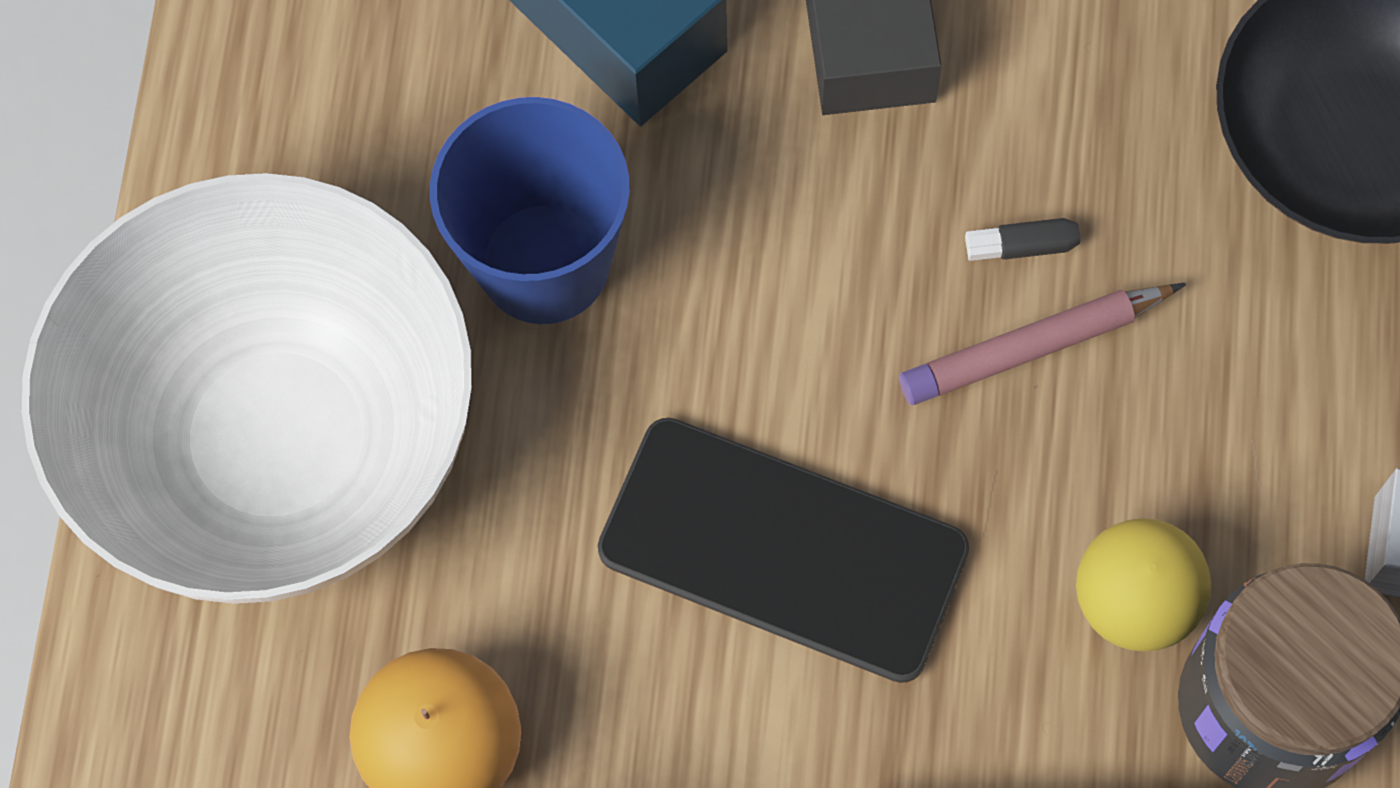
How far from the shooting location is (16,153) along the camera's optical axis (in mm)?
2019

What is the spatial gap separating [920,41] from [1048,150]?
0.081 metres

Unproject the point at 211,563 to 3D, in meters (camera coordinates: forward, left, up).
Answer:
(1.163, 0.212, -0.073)

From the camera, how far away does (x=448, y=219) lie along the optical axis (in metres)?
1.161

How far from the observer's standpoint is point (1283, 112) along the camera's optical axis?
1.242 metres

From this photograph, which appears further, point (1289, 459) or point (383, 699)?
point (1289, 459)

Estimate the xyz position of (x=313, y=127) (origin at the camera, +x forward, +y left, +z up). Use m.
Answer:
(1.253, 0.180, 0.124)

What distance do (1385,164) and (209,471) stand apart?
55.2cm

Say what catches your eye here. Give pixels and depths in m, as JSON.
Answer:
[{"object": "jar", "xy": [1293, 679], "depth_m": 1.063}, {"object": "cup", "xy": [532, 205], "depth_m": 1.233}]

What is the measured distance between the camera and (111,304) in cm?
118.0

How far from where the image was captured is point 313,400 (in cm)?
120.5

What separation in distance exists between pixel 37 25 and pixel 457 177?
98.6cm

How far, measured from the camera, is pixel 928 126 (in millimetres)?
1248

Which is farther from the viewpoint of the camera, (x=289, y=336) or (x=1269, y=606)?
(x=289, y=336)

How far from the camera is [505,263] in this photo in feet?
4.019

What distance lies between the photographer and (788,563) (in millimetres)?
1172

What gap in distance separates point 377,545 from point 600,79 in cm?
26.4

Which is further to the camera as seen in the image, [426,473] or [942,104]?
[942,104]
